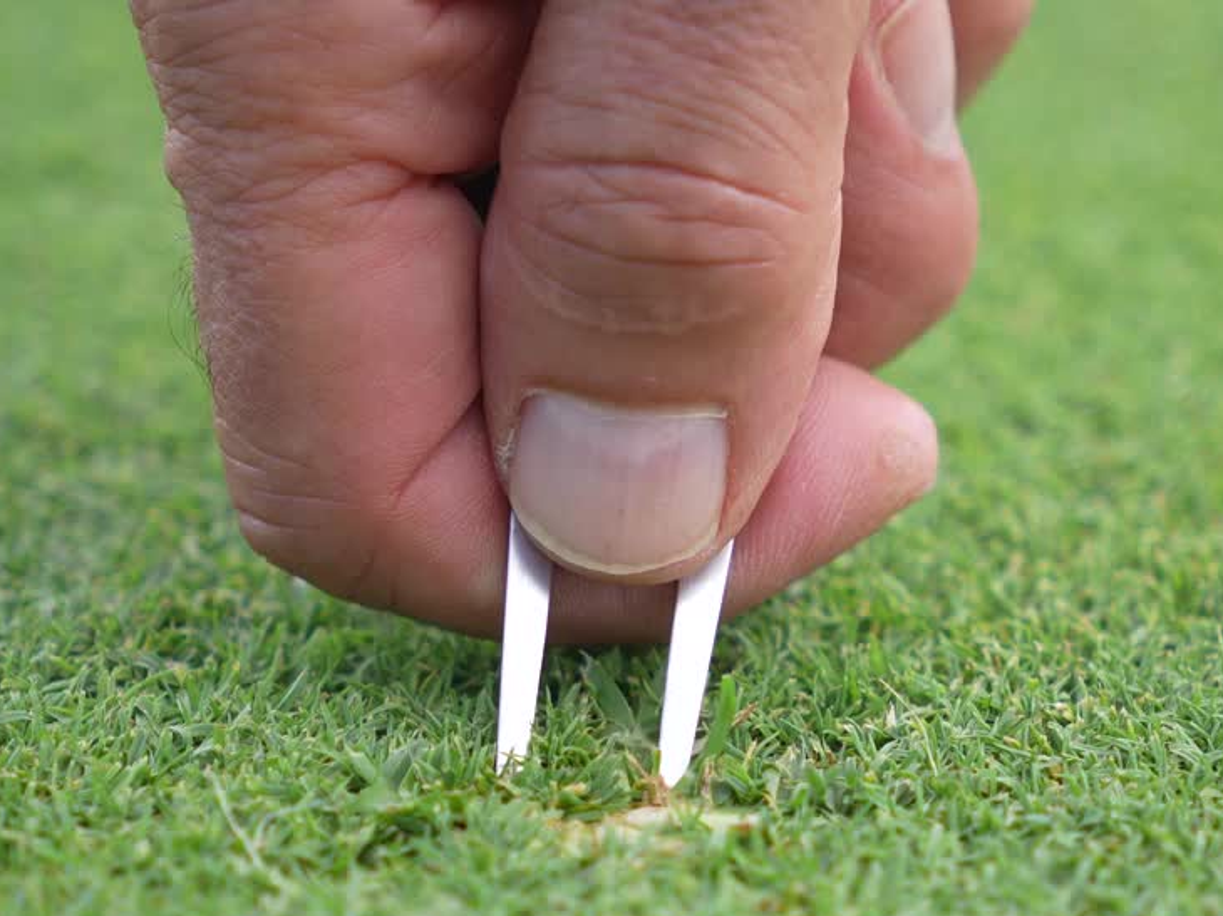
Q: What's the range from the camera to the divot repair tool at (676, 663)?
A: 155 mm
Q: How far does pixel (860, 421) lie from the point of view of this shot?
A: 162 mm
Q: Is pixel (895, 253) nearer the camera than pixel (625, 64), or is it the reverse?
A: Pixel (625, 64)
Q: Is pixel (928, 144) at less than 380 mm from the camera?
A: Yes
Q: How distant is the divot repair tool at (676, 663) from pixel (928, 144)?
A: 48 mm
